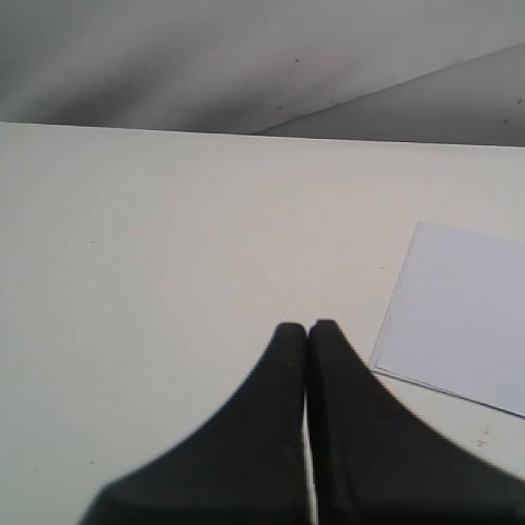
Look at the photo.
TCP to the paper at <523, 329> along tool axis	268 millimeters
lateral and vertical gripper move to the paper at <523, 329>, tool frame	170 millimeters right, 142 millimeters down
